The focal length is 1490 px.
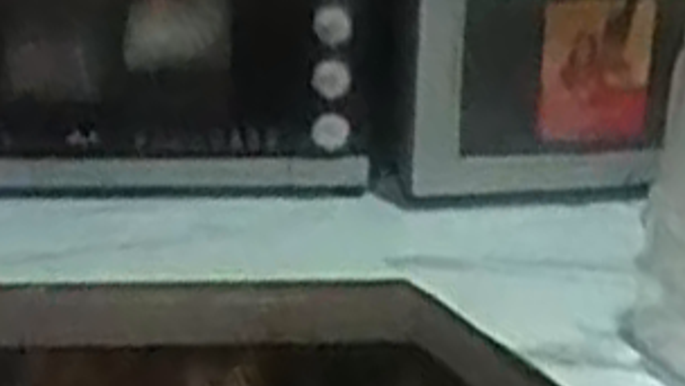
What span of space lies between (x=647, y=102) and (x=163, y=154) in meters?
0.56

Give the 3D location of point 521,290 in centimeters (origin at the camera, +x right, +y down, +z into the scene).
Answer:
(17.6, 9.5, 148.0)

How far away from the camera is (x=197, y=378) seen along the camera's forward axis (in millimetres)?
1737

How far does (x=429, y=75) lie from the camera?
1644mm

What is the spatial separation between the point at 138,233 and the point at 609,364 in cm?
53.6

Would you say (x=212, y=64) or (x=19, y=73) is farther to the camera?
(x=212, y=64)

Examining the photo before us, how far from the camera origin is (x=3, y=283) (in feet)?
5.00

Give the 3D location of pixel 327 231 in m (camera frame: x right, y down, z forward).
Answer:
(-0.016, 0.042, 1.655)

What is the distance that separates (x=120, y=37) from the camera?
1852 millimetres

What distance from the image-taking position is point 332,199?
169.6 cm

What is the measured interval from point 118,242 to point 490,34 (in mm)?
461

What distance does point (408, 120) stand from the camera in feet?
5.48

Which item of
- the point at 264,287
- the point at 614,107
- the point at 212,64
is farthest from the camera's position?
the point at 212,64

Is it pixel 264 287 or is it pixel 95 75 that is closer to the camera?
pixel 264 287

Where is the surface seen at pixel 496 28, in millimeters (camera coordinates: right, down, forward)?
(166, -177, 1603)

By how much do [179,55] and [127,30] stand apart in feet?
0.38

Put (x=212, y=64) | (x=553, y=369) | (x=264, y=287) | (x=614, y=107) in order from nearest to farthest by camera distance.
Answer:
(x=553, y=369) → (x=264, y=287) → (x=614, y=107) → (x=212, y=64)

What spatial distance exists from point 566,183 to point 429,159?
16.4cm

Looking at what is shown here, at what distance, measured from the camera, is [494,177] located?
1701mm

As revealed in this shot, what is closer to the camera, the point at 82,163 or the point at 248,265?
the point at 248,265

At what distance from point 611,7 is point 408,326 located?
40.1cm

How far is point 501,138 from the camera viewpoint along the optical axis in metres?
1.69

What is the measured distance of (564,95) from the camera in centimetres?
166.2
